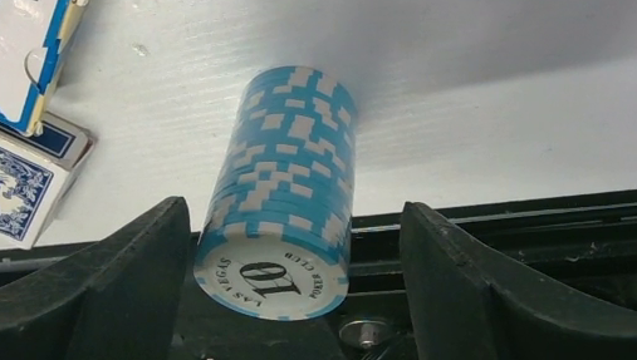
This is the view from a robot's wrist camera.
How far apart are the point at (187,92) and the point at (314,274) in real space, point to point, in cm? Reply in plain English.
The distance is about 8.4 cm.
How far apart are the point at (511,212) and the point at (599,16) in real space, point to point, in cm? Reply in plain English.
The distance is about 8.9 cm.
How far apart are the point at (564,123) and the point at (260,270) in real space, point to point, in cm? Reply in plain English.
The distance is about 11.3 cm.
How far into the scene is the point at (260,270), counting from the camera, in cm? Reply in plain English.
Its depth is about 13.5 cm.
